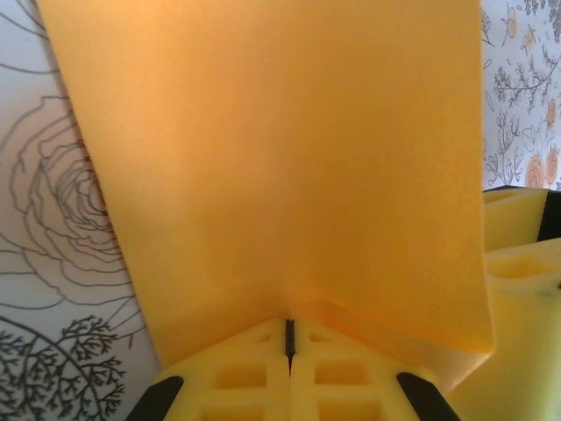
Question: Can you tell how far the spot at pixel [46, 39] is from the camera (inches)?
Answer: ~2.3 inches

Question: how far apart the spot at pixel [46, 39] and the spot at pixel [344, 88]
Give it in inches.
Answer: ~2.4 inches

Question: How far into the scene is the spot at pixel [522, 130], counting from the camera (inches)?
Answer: ~8.2 inches

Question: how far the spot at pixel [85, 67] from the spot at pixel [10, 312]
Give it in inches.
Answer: ~1.8 inches

